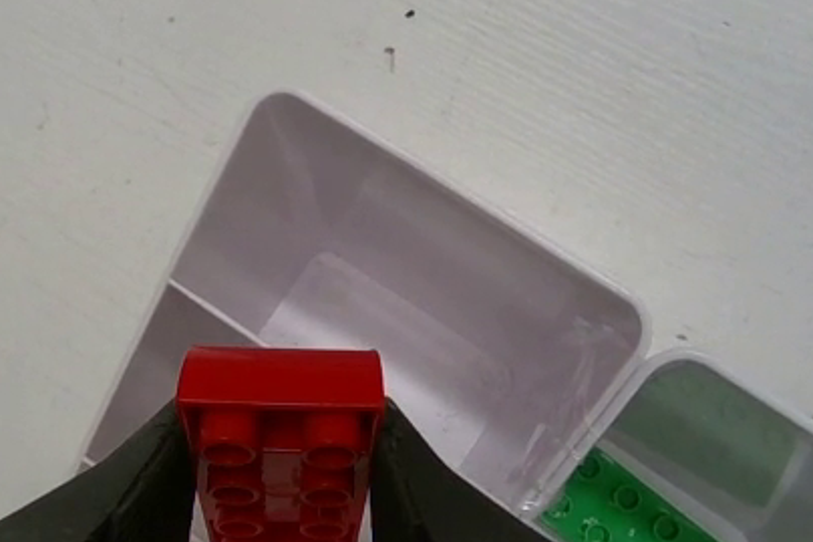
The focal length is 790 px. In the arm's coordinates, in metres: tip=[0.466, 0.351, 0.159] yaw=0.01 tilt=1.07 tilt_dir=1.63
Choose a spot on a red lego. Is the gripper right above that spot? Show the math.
Red lego: at (282, 420)
Going straight down, the gripper lands at: (283, 417)
Offset right in the image ≈ 0.003 m
Offset up in the image ≈ -0.002 m
Image right, in the arm's axes = (cos(yaw), sin(yaw)) = (cos(0.01), sin(0.01)) = (1.000, 0.010)
Image up, in the arm's axes = (-sin(yaw), cos(yaw)) = (-0.010, 1.000)
Move = offset right × image right + offset up × image up = 0.003 × (1.000, 0.010) + (-0.002) × (-0.010, 1.000) = (0.003, -0.002) m
New position = tip + move = (0.466, 0.351) + (0.003, -0.002) = (0.469, 0.349) m
Length of the move = √(0.003² + (-0.002)²) = 0.004 m
Lined up (within 0.02 m)? 0.004 < 0.02, so yes
